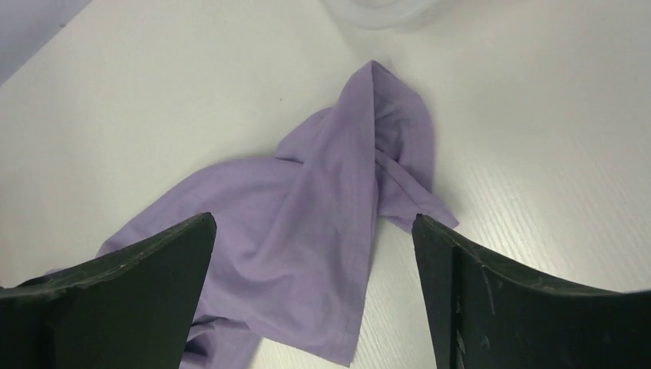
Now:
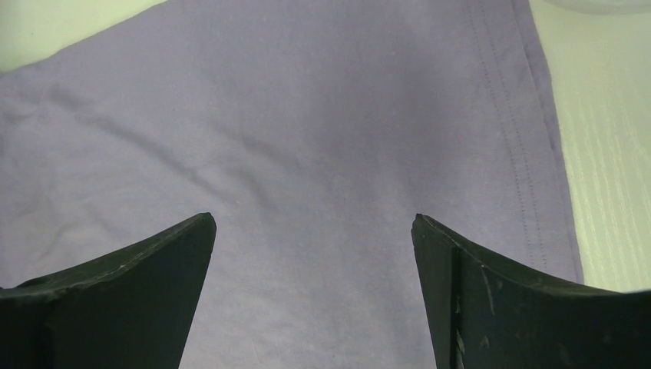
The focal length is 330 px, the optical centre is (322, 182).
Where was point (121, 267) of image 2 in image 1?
on the gripper
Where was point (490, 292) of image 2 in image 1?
on the gripper
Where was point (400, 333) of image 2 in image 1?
[368, 274]
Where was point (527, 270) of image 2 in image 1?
on the gripper
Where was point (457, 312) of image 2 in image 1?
on the gripper
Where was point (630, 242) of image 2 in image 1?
[504, 173]
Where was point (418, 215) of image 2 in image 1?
on the gripper
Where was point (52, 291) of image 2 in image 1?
on the gripper
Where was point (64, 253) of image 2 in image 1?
hidden
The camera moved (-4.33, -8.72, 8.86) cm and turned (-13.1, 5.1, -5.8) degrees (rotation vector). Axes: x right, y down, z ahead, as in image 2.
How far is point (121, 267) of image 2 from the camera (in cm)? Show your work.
Match in image 1: it moves with the camera, so can't triangulate
Estimated depth ≈ 8.6 cm
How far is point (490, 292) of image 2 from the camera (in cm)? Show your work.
Match in image 1: it moves with the camera, so can't triangulate
Estimated depth ≈ 7.6 cm
